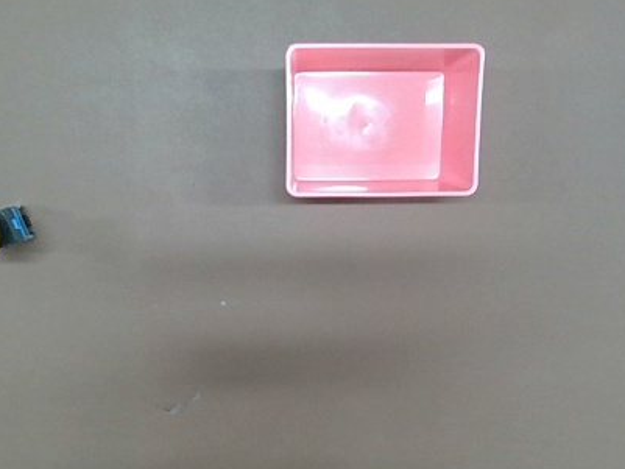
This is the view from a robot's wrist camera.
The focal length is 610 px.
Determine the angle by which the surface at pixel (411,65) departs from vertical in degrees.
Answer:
8 degrees
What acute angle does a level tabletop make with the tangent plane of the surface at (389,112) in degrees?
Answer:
1 degree
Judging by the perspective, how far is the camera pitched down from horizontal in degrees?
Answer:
82 degrees
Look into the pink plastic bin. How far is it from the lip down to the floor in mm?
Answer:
68 millimeters
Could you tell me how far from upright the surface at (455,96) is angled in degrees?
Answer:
6 degrees
